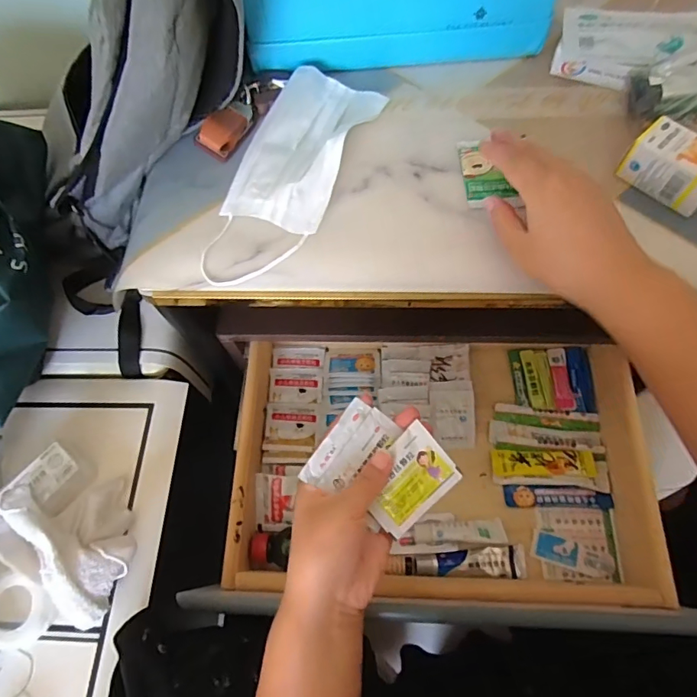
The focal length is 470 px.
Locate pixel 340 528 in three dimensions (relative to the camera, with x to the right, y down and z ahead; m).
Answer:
(-0.005, 0.116, 0.301)

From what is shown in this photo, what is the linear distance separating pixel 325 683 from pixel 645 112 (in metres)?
0.487

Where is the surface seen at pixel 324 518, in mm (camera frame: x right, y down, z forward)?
(-16, 112, 308)

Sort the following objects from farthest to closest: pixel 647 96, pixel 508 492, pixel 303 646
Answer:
pixel 508 492
pixel 647 96
pixel 303 646

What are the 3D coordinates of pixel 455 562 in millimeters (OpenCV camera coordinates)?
(110, 220, 482)

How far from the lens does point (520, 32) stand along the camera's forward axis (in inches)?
16.90

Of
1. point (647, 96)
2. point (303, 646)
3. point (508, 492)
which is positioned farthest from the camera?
point (508, 492)

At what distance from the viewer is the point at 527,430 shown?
538 millimetres

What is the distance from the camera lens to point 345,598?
0.980 feet

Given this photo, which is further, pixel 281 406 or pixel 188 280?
pixel 281 406

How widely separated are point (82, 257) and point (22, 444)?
0.212 m

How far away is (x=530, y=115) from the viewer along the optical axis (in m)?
0.424

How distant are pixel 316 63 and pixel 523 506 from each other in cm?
50.1

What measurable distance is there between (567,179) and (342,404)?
35.0 cm

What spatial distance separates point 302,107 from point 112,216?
0.694 feet

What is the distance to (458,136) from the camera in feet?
1.351

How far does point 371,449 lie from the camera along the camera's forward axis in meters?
0.338

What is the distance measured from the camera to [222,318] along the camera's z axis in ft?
1.640

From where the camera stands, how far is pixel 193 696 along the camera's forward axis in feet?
1.105

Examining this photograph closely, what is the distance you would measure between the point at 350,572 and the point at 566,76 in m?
0.462

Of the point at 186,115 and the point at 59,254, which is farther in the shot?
the point at 59,254

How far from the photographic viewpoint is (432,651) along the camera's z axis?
2.358ft

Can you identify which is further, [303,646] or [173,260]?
[173,260]
